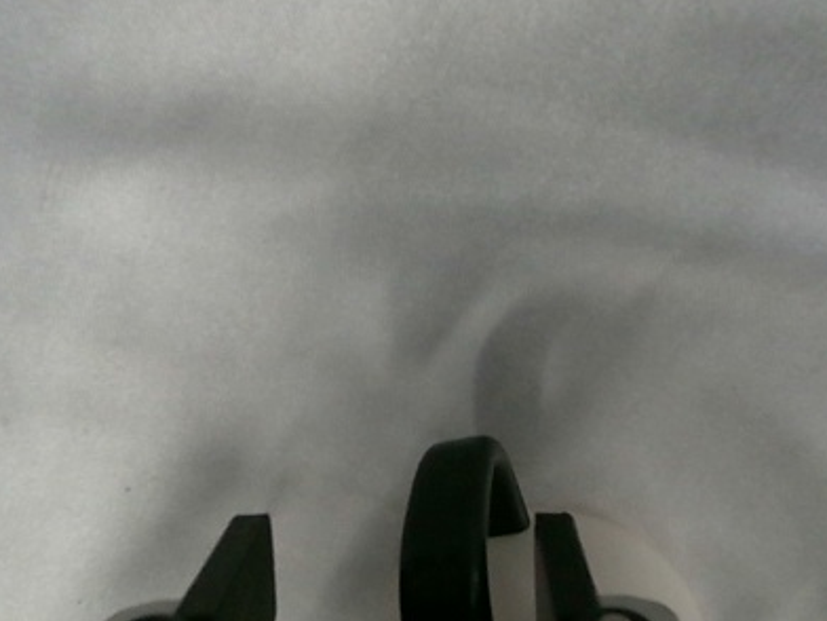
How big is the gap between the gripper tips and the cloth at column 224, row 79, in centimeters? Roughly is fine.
About 10 cm.
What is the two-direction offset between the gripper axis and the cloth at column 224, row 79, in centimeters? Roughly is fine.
Left: 4 cm / up: 9 cm.
